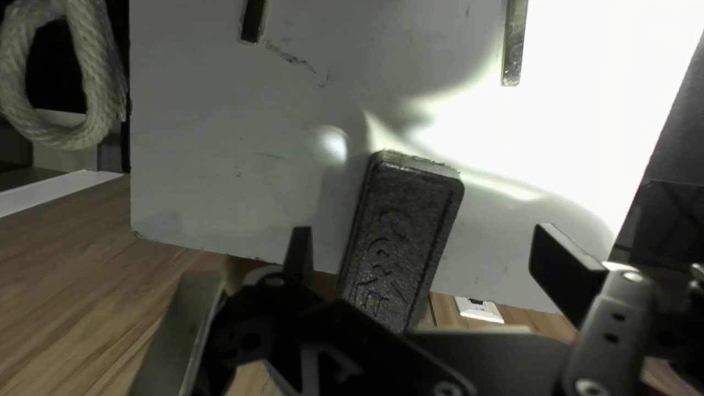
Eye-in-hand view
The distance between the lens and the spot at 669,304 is 0.114 meters.
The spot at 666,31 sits 0.212 meters from the camera.
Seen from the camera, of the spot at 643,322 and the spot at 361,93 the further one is the spot at 361,93.
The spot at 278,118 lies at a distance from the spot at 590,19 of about 0.178 meters.
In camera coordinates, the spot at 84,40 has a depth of 0.241 meters.
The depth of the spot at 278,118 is 0.242 meters.
